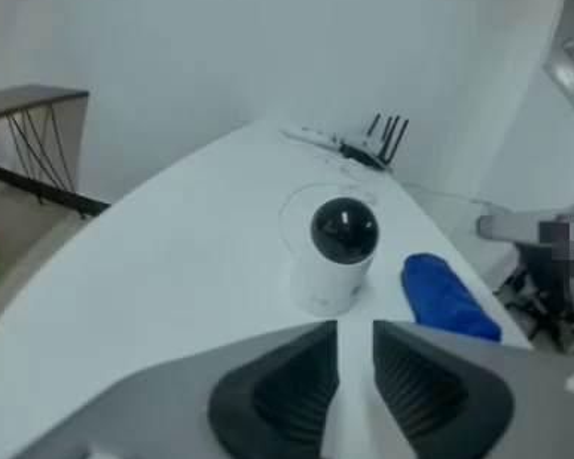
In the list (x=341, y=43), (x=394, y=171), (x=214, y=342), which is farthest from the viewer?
(x=394, y=171)

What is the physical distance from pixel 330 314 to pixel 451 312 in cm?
12.1

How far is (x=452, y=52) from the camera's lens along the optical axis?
0.67m

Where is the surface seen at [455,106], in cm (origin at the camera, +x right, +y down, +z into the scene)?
(82.0, -62.9, 81.4)

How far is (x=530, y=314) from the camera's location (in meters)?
0.97

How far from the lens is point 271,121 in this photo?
974mm

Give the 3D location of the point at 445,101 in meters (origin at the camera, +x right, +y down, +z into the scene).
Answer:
(0.751, -0.639, 0.815)

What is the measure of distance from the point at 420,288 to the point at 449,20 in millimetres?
1230

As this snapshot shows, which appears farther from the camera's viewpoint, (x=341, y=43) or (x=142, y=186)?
(x=341, y=43)

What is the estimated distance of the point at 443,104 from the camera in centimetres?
82.4

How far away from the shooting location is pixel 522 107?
22.50 inches

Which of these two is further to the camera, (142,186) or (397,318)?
(142,186)

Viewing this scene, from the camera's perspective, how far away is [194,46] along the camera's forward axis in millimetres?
803

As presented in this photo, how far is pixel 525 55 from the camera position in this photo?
1.586 feet

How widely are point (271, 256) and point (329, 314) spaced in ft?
0.34

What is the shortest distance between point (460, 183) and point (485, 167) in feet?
0.55

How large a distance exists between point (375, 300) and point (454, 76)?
1.18 meters

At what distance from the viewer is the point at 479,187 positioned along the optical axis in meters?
0.82

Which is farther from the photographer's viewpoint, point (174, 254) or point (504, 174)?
point (504, 174)

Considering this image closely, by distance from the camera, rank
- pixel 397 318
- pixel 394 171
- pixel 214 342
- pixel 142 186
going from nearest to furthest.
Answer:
pixel 214 342
pixel 397 318
pixel 142 186
pixel 394 171

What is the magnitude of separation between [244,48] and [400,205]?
0.91 m

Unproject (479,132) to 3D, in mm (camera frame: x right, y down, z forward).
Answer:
(967, -501, 811)

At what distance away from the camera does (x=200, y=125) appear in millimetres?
999
